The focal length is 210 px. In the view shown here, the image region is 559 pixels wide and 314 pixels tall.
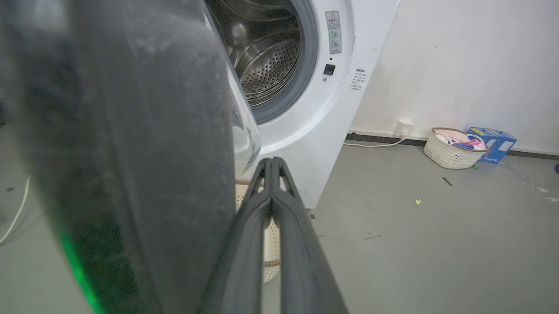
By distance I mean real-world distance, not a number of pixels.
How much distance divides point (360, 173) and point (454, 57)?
30.49 inches

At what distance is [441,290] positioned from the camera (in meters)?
0.59

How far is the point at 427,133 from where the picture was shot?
130.3 centimetres

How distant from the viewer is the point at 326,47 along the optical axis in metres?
0.45

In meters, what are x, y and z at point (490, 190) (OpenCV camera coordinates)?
(1.137, 0.204, 1.067)

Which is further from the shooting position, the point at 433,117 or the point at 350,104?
the point at 433,117

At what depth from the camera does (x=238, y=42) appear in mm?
732

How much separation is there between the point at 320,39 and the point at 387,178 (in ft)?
2.66

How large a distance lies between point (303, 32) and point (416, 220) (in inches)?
31.92

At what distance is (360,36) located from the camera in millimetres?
424

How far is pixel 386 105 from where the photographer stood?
115.6cm

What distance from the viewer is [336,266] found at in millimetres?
607

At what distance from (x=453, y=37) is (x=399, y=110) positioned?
0.42 meters

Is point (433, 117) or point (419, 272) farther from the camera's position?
point (433, 117)

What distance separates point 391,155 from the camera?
3.919ft

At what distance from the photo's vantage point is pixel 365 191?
0.91 metres

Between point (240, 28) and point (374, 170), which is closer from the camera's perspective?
point (240, 28)

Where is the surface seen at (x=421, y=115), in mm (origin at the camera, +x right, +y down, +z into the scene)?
(851, -215, 1219)

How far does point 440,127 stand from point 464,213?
610 mm

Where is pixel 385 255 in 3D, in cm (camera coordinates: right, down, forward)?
(34.8, 33.1, 66.4)

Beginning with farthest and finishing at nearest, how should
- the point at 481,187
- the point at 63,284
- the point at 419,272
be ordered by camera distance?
the point at 481,187 → the point at 419,272 → the point at 63,284

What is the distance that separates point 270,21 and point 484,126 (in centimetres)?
155.3

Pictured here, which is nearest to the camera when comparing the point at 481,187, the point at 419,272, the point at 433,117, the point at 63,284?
the point at 63,284
